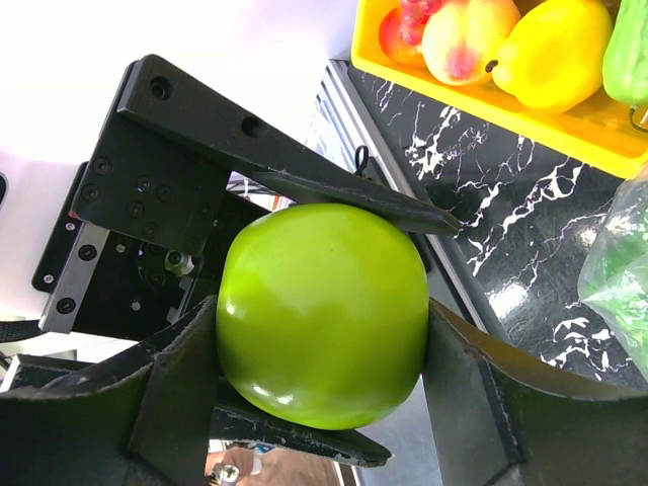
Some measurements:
Input: Give the straight-line distance between the green apple at (322, 314) and the tool tip. Answer in m. A rough figure will do. Digits only.
Output: 0.04
